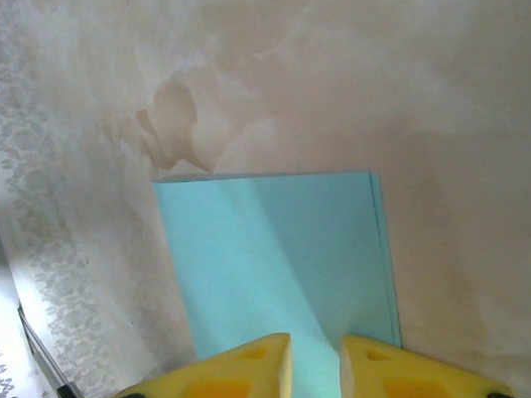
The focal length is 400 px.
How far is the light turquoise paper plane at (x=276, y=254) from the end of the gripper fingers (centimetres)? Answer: 2.6
